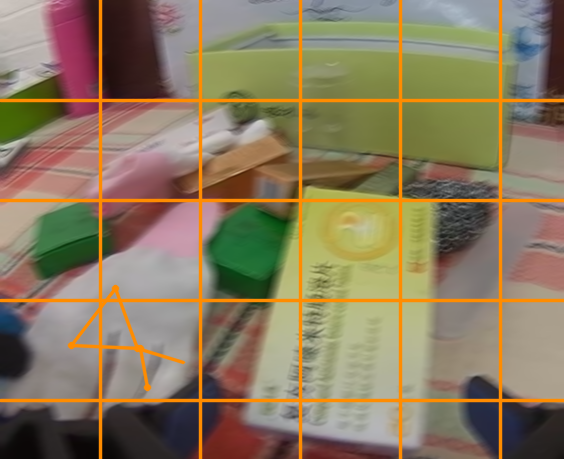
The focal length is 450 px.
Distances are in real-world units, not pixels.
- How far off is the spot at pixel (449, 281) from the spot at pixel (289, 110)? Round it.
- approx. 22 cm
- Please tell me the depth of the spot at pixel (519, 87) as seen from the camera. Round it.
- approx. 42 cm
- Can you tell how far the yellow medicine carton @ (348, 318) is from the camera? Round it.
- approx. 18 cm
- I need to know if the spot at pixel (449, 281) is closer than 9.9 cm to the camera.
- no
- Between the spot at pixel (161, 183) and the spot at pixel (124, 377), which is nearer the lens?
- the spot at pixel (124, 377)
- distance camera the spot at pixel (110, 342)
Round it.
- approx. 20 cm
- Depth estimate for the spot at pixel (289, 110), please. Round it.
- approx. 38 cm
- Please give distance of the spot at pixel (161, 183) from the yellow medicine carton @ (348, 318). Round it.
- approx. 16 cm
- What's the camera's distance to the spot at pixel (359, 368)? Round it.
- approx. 16 cm
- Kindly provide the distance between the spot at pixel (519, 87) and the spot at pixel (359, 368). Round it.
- approx. 39 cm
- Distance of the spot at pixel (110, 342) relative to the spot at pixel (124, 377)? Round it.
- approx. 2 cm
